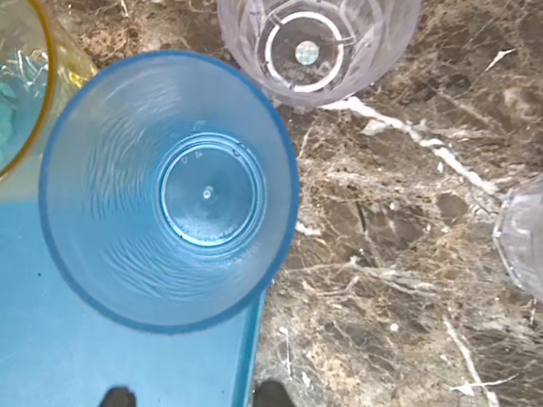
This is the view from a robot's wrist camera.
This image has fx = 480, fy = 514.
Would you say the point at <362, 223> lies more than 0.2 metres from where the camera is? Yes
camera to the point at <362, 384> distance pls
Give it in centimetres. Roughly 29.2 centimetres
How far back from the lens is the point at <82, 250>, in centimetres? Roughly 16.0 centimetres
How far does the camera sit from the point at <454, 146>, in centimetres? Roughly 28.9 centimetres
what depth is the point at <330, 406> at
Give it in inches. Roughly 11.5 inches
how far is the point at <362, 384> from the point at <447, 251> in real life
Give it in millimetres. Roughly 85 millimetres
